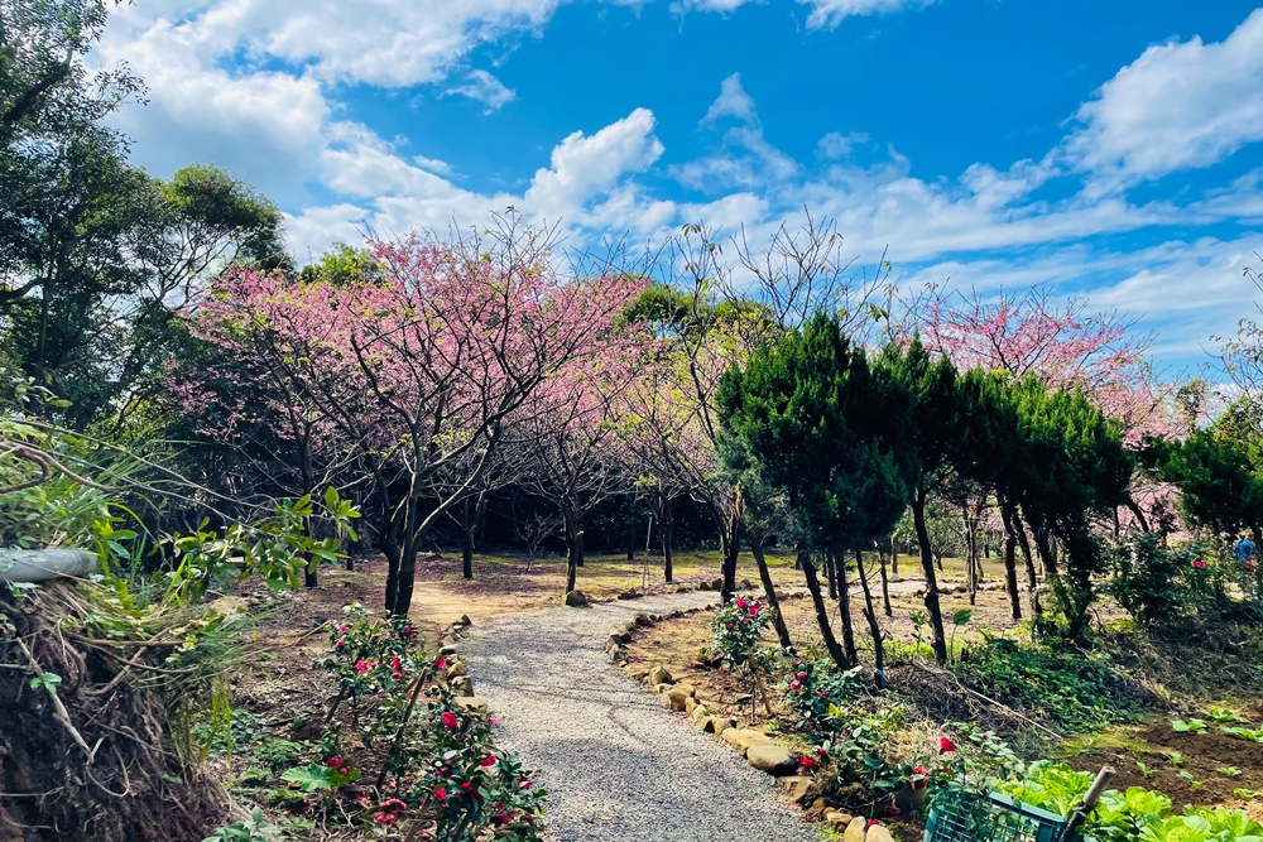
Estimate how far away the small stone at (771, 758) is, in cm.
432.2
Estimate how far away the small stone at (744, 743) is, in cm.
473.0
